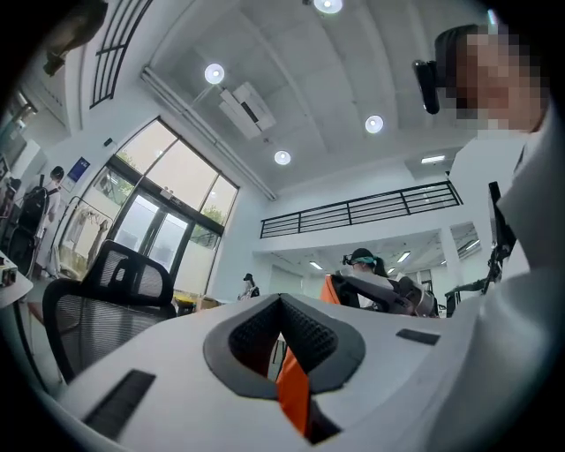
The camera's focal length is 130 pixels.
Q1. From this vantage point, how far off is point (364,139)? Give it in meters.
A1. 3.97 meters

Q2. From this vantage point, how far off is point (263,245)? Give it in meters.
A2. 4.57 meters

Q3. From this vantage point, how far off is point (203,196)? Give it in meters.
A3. 3.67 meters

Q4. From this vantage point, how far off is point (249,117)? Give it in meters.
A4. 3.15 meters

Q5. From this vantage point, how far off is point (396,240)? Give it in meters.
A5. 2.88 meters

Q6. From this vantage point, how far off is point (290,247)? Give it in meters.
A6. 3.99 meters

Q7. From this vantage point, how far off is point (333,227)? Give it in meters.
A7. 3.66 meters

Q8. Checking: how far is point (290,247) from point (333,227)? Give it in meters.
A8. 1.41 meters

